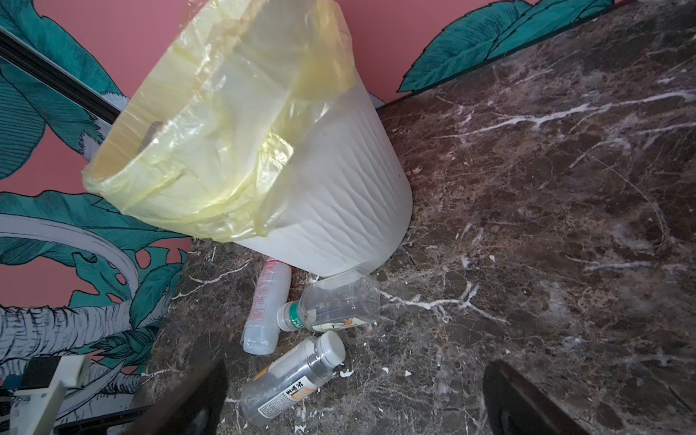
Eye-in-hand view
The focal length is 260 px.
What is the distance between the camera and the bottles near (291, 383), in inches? 12.7
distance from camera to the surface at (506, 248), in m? 0.307
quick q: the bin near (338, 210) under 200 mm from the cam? No
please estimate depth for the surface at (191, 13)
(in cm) 33.7
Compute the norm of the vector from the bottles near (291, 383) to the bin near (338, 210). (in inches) 8.5
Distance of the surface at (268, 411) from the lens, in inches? 13.0
